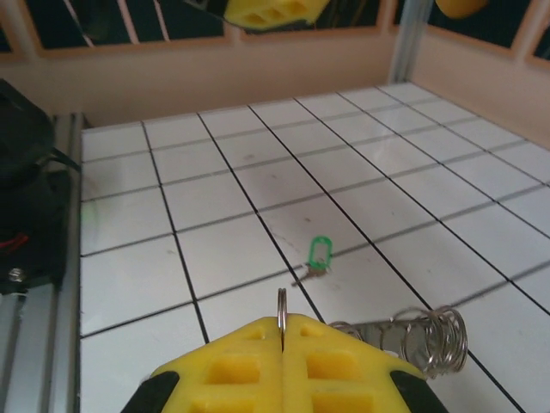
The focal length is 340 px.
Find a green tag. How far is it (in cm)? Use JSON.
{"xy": [320, 258], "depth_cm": 36.0}
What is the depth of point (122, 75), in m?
0.61
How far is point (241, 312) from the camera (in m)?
0.31
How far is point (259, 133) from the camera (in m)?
0.57
